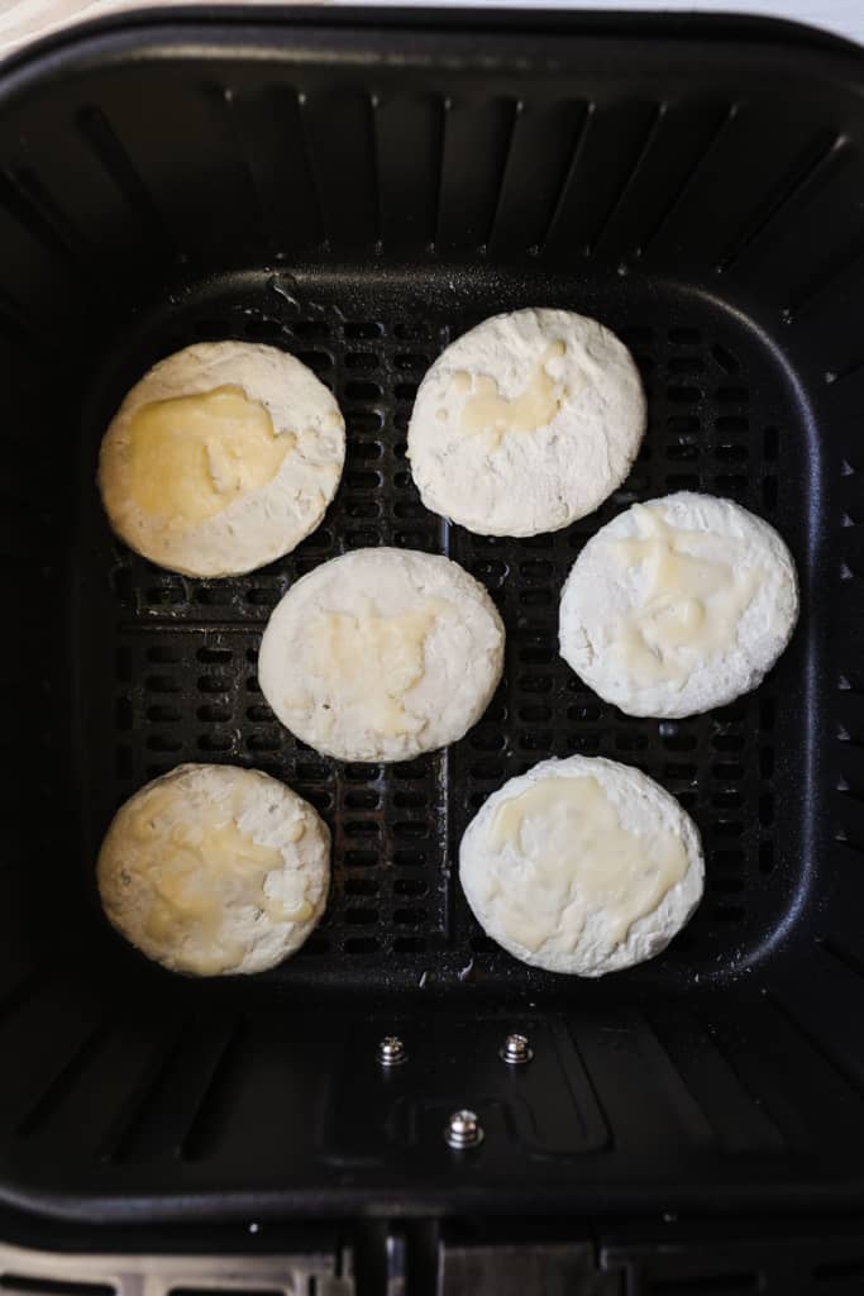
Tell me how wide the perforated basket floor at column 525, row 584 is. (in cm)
20.6 centimeters
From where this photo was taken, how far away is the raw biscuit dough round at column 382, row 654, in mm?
453 millimeters
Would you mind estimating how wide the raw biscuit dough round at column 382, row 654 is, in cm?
7.0 centimeters
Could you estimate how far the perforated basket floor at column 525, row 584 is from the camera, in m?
0.471 meters
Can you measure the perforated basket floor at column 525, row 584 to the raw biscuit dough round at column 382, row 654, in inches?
2.0 inches
